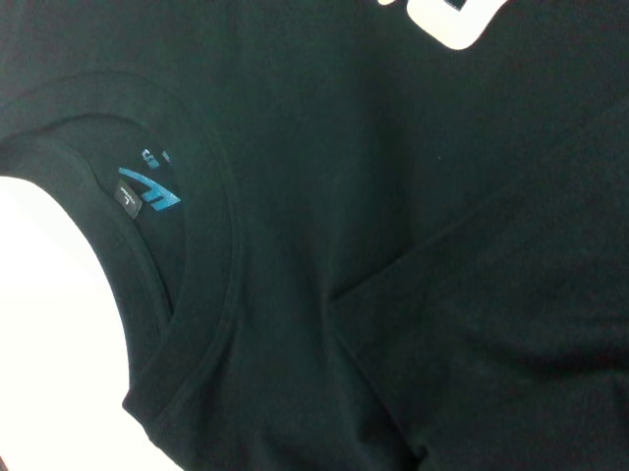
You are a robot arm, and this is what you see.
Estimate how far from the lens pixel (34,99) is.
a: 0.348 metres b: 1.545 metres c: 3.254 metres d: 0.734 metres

a

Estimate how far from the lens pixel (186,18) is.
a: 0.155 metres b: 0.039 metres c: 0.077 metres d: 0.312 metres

d

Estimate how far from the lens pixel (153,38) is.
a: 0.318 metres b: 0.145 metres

a

